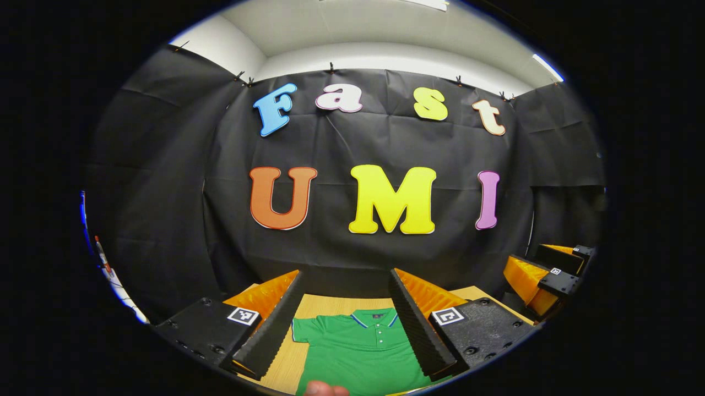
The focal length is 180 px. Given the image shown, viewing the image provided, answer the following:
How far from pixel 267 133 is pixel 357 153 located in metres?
0.42

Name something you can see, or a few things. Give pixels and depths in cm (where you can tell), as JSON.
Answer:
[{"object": "shirt", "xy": [358, 352]}, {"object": "counter", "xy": [330, 303], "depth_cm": 55.8}]

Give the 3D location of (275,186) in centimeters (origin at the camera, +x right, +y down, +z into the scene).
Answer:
(-29.6, -6.7, 65.4)

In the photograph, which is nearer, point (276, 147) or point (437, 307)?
point (437, 307)

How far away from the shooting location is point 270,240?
2.066 feet

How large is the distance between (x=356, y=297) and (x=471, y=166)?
0.79m

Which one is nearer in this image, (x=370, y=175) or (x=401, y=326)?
(x=401, y=326)

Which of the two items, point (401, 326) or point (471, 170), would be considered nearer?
point (401, 326)

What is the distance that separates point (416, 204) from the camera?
612 millimetres

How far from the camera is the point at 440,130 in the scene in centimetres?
63.4

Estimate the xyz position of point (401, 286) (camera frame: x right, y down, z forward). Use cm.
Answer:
(3.8, 7.0, 10.9)

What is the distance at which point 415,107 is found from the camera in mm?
636

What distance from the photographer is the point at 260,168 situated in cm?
65.8

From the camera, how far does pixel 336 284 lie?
2.020ft

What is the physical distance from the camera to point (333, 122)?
65.0cm

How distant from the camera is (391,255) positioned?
60.7cm

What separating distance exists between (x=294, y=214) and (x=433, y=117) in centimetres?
74.8

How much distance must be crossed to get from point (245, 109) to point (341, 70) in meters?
0.55
